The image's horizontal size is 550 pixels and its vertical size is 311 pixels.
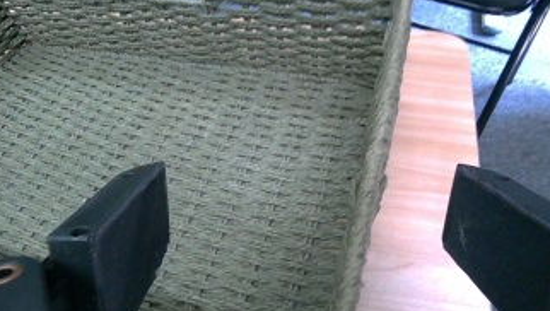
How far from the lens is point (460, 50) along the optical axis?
1.146 ft

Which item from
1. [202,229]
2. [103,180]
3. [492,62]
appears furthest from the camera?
[492,62]

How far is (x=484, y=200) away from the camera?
0.086 metres

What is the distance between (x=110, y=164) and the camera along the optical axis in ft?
0.917

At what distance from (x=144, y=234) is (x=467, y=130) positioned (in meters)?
0.270

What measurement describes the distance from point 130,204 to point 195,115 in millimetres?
238

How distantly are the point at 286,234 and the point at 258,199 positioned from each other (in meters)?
0.033

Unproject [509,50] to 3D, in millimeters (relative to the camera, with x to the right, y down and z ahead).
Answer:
(729, -326, 1172)

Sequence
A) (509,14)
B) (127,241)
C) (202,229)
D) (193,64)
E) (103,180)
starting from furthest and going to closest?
(509,14) > (193,64) > (103,180) > (202,229) > (127,241)

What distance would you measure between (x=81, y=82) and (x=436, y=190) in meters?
0.321

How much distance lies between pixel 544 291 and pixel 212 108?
269mm

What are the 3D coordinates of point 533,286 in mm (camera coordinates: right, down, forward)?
(50, 25, 71)

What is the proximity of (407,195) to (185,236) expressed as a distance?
149mm

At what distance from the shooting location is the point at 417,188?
25.2 centimetres

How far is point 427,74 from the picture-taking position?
32.9 centimetres

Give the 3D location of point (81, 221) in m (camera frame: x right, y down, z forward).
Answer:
(-0.036, 0.012, 0.068)

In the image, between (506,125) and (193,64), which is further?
(506,125)

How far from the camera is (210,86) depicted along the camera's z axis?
0.328 m

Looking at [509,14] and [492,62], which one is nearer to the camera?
[509,14]

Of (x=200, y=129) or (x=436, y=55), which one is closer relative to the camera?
(x=200, y=129)

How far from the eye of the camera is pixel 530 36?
0.798 metres

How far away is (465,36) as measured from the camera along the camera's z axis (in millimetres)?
1349

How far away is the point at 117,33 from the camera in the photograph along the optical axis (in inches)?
13.73
